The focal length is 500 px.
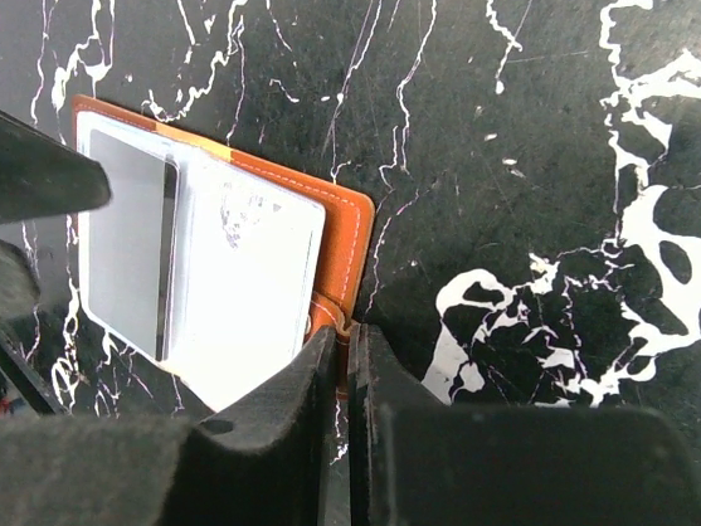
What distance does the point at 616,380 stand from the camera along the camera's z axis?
0.374 ft

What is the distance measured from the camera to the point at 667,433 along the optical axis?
3.2 cm

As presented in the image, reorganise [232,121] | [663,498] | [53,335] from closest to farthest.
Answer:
[663,498]
[232,121]
[53,335]

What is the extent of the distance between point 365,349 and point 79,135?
0.17 metres

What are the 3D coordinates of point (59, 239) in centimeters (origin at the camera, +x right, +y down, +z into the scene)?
(-15.3, -1.2, 26.6)

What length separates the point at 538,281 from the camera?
121mm

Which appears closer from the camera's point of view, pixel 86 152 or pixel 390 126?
pixel 390 126

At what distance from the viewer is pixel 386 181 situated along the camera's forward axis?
0.464ft

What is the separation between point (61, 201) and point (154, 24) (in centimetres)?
7.4

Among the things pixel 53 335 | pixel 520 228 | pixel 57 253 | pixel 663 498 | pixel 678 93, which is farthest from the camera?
pixel 53 335

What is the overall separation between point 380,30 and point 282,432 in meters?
0.11

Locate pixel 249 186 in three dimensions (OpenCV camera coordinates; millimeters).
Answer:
(-33, -25, 165)

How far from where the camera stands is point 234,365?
0.605 ft

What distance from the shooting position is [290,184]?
159 mm

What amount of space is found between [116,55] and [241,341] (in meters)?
0.13

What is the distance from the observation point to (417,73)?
5.12 inches

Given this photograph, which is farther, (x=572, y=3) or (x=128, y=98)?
(x=128, y=98)

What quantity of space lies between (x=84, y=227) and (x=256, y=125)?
0.11 m

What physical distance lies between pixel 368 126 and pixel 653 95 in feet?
0.23

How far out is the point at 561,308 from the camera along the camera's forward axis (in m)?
0.12

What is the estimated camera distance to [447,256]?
13.5 cm

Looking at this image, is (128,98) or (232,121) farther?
(128,98)

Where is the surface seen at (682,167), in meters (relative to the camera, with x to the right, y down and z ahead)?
(0.069, -0.020, 0.099)
